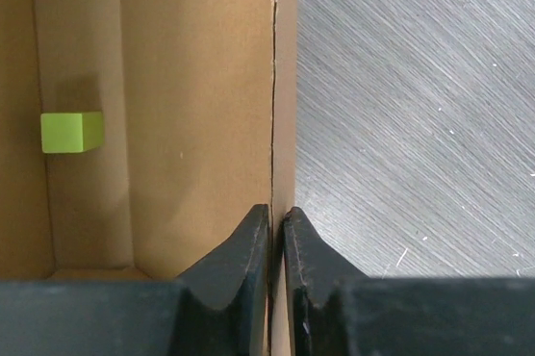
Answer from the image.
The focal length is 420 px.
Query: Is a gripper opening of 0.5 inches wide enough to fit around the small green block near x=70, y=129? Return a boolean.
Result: false
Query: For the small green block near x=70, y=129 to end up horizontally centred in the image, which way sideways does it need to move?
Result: right
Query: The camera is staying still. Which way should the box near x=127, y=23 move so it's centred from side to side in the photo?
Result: right
